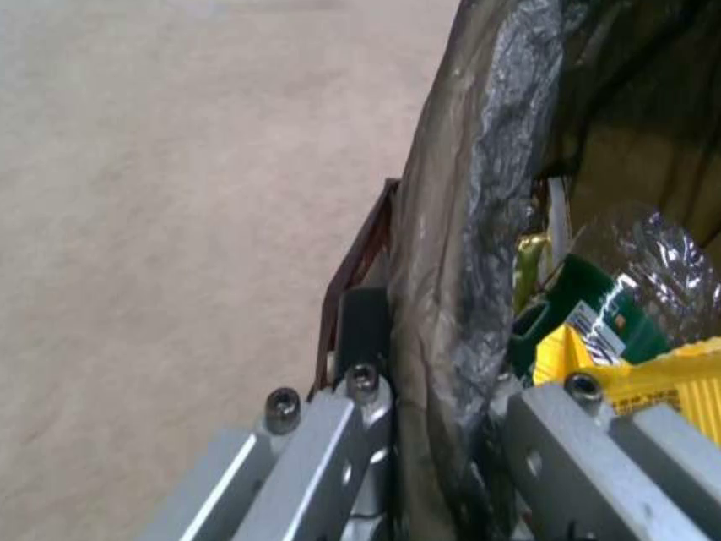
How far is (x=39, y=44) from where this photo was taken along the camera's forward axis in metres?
0.740

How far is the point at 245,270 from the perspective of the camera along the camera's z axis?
52.9 centimetres

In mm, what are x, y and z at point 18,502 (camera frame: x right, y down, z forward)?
(-299, 152, 364)

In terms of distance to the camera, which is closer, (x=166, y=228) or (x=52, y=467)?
(x=52, y=467)

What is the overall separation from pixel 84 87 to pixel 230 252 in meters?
0.391

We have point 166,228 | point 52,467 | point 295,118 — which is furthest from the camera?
point 295,118

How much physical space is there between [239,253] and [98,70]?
0.426 m

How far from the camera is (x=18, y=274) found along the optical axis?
487 millimetres

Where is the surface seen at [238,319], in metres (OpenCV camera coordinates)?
(-0.144, 0.043, 0.489)

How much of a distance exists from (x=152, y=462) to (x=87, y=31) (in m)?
0.693

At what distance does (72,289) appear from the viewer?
48.5cm

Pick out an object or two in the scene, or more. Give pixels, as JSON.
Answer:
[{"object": "green-labelled bottle", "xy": [615, 314]}]

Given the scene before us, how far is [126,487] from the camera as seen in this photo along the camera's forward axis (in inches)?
14.89

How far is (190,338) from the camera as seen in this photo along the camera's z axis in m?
0.467

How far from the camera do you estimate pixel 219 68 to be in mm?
760

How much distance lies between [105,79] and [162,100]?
0.110m

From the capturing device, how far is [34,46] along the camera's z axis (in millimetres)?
736

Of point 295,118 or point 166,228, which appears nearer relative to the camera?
point 166,228
